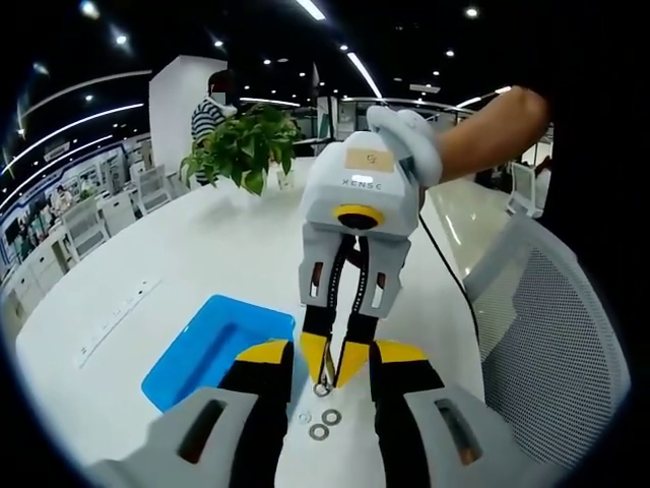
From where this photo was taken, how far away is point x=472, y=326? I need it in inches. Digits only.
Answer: 9.6
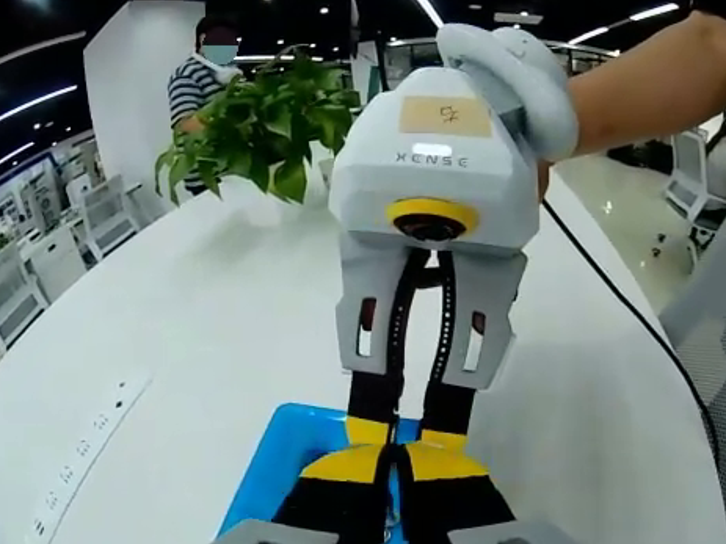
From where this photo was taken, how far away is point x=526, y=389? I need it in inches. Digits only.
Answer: 9.5
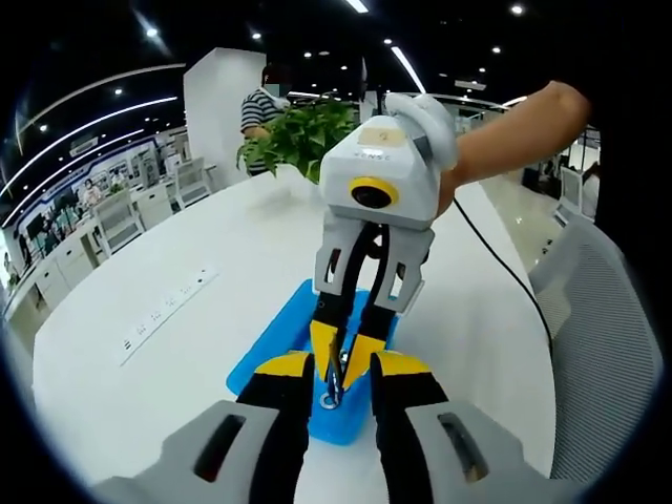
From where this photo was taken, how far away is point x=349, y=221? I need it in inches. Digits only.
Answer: 6.5
